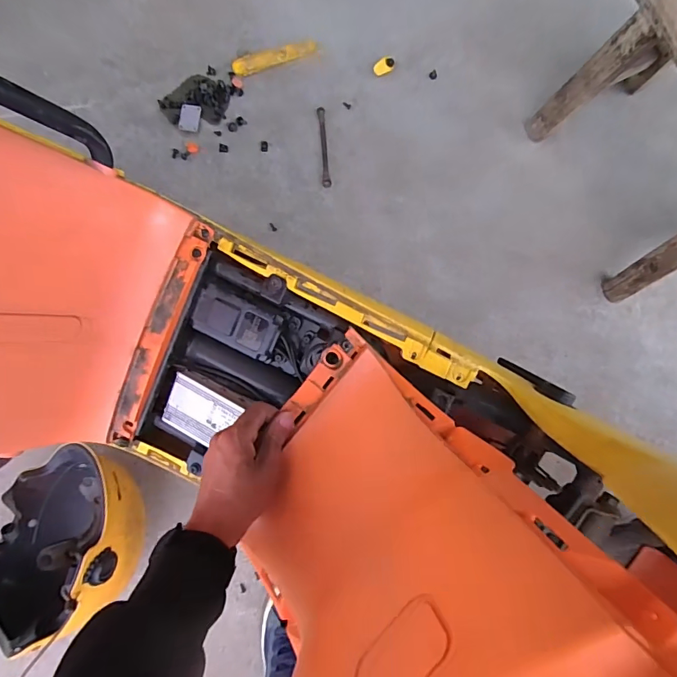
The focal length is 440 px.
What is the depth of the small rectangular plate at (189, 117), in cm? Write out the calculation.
Edge pixels: (193, 104), (187, 132)
True span parallel to the image plane ≈ 4.9 cm
Apparent span = √((193 - 187)² + (132 - 104)²) = 29 px
Depth = focal length × true span / apparent span = 440 × 4.9 / 29 = 74.3 cm
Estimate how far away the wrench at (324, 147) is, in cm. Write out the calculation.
Edge pixels: (321, 107), (326, 188)
True span parallel to the image plane ≈ 14.0 cm
Apparent span = √((326 - 321)² + (188 - 107)²) = 81 px
Depth = focal length × true span / apparent span = 440 × 14.0 / 81 = 76.0 cm
